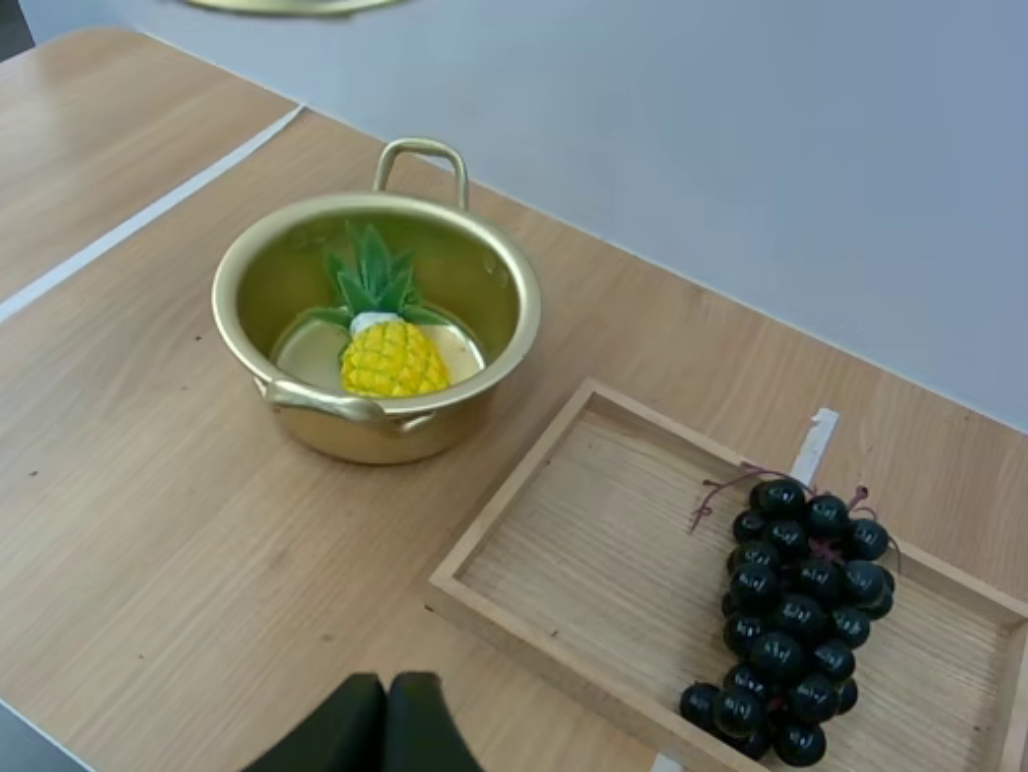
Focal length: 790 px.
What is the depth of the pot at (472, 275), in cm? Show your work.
Real size ≈ 15.8 cm
Edges: (311, 200), (463, 435)
Size in the image = √((463 - 311)² + (435 - 200)²) = 280 px
Depth = focal length × real size / size in the image = 790 × 15.8 / 280 = 44.6 cm
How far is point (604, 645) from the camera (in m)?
0.37
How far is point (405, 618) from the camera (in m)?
0.38
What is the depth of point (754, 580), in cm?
34.4
